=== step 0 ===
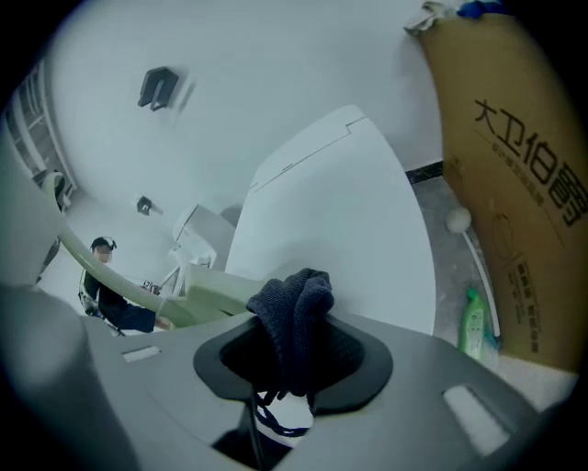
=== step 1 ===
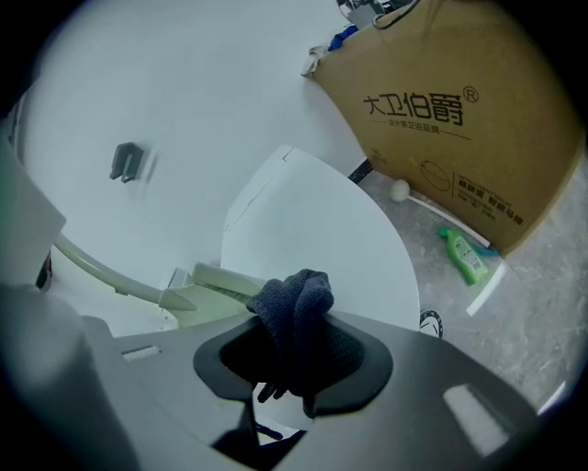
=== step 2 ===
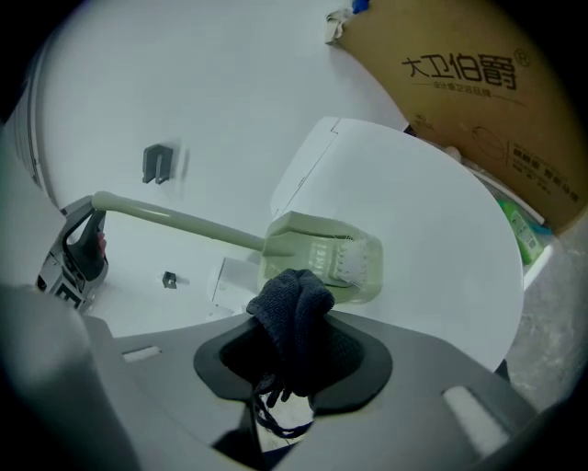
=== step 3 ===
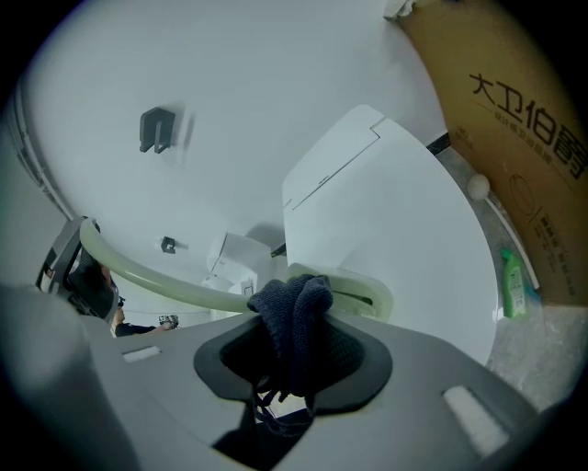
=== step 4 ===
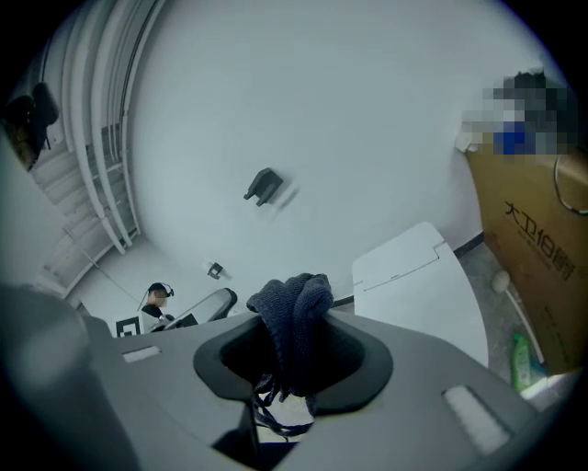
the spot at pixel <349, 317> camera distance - 8.0 centimeters
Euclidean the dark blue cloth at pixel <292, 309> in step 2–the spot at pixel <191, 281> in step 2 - 161.9 centimeters
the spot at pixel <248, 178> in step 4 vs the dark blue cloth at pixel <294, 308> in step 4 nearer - the dark blue cloth at pixel <294, 308> in step 4
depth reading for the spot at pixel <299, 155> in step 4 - 55.0 centimeters
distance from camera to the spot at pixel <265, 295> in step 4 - 9.2 centimeters
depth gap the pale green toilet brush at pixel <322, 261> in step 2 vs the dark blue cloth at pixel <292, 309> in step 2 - 5.7 centimeters
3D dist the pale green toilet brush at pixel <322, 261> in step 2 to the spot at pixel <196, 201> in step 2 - 81.9 centimeters
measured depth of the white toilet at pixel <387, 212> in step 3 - 20.0 centimeters
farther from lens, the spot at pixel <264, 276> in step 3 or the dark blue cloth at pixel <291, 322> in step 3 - the spot at pixel <264, 276> in step 3
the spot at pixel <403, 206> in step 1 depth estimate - 55.5 centimeters
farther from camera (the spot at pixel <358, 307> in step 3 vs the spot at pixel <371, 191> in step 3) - the spot at pixel <371, 191> in step 3
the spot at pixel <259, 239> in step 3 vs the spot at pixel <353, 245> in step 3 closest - the spot at pixel <353, 245> in step 3
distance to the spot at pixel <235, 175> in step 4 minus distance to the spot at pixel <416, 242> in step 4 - 24.8 centimeters
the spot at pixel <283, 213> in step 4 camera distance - 76.4 centimeters
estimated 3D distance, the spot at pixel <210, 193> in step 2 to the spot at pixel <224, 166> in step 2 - 17.8 centimeters
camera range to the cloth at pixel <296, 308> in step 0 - 8.6 centimeters
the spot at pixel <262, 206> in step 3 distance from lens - 84.1 centimeters
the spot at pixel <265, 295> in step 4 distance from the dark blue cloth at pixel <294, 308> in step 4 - 2.2 centimeters
